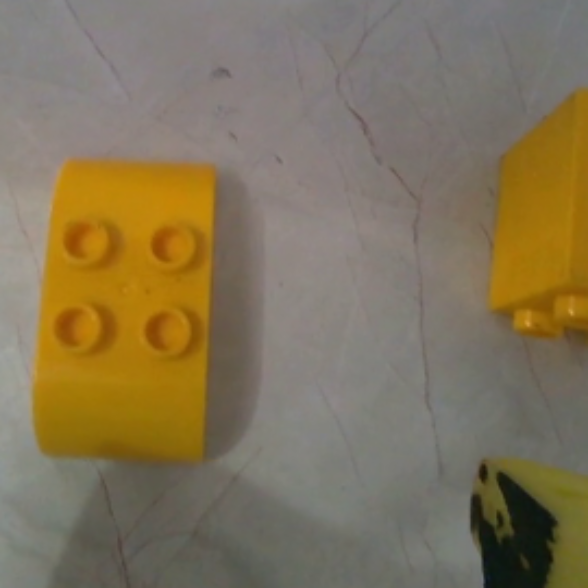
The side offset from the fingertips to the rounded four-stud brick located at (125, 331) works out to 2 cm to the left.
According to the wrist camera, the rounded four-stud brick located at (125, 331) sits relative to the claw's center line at 1 cm up.
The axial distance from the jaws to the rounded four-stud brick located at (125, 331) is 3 cm.
